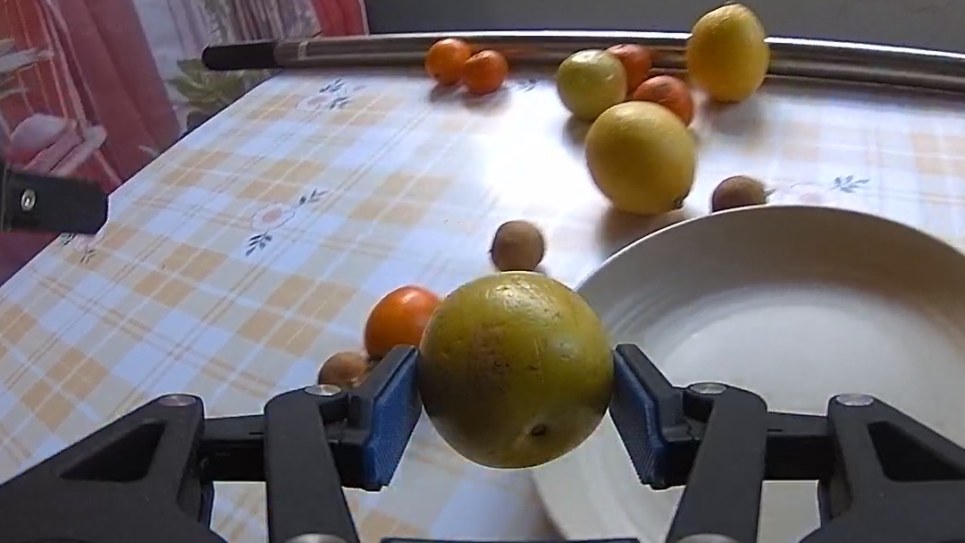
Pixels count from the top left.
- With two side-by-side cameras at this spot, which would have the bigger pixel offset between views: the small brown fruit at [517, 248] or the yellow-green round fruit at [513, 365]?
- The yellow-green round fruit
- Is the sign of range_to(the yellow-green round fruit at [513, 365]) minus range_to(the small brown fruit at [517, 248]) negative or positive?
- Negative
